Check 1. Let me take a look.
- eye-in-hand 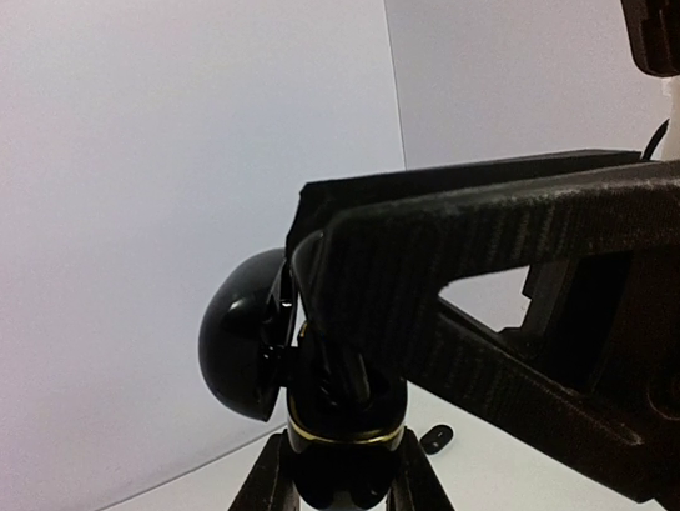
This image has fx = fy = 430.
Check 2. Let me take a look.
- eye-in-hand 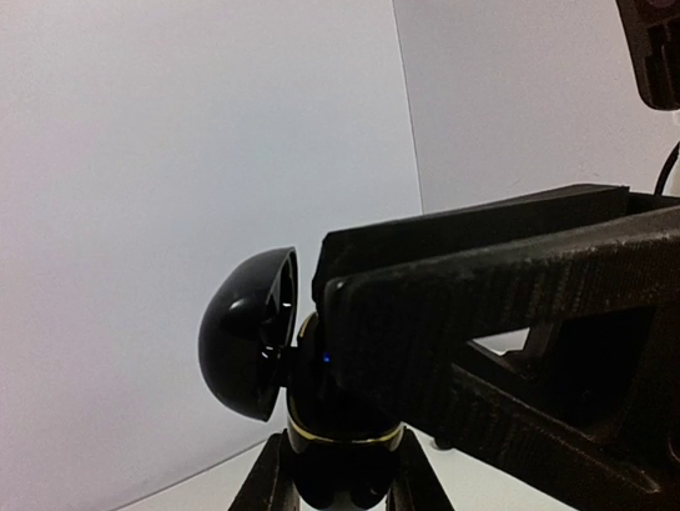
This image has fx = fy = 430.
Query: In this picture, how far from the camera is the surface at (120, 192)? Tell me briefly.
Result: About 532 millimeters from the camera.
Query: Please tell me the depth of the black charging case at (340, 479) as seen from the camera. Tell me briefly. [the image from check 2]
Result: Roughly 74 millimeters from the viewpoint.
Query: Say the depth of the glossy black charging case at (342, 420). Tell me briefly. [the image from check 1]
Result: About 73 millimeters.
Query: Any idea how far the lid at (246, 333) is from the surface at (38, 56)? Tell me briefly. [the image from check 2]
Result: About 588 millimeters.
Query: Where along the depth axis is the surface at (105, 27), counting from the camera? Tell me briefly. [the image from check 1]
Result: Its depth is about 484 millimeters.
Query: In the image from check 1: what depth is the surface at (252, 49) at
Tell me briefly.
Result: The camera is 665 millimeters from the surface at (252, 49).
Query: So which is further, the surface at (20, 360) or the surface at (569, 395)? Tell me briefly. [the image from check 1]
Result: The surface at (20, 360) is the more distant one.
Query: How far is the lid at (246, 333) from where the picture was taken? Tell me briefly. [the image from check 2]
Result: Its depth is about 74 millimeters.
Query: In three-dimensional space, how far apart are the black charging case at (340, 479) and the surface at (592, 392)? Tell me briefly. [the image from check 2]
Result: It's about 53 millimeters.
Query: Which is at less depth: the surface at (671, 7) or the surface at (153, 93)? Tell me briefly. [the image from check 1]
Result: The nearer one is the surface at (671, 7).
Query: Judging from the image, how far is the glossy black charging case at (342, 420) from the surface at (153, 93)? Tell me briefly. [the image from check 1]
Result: Roughly 615 millimeters in a straight line.
